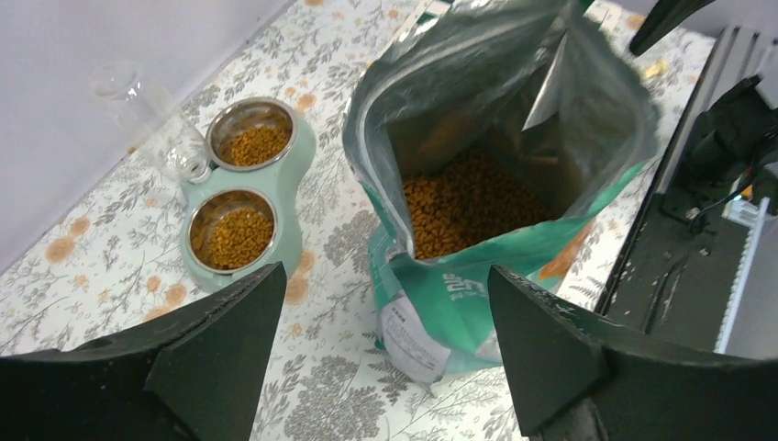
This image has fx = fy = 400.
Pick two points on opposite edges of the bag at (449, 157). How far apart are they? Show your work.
Actual size ≈ 10.6 cm
Edges: (356, 88), (566, 244)
Size in the image = √((566 − 356)² + (244 − 88)²) = 262 px
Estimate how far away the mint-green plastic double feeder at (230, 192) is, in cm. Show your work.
Actual size ≈ 15.2 cm
Edges: (181, 186), (294, 202)
Size in the image = √((294 − 181)² + (202 − 186)²) = 114 px
Depth = focal length × actual size / size in the image = 400 × 15.2 / 114 = 53.3 cm
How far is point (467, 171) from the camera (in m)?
0.342
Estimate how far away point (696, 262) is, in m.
0.499
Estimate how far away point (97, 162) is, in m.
0.611
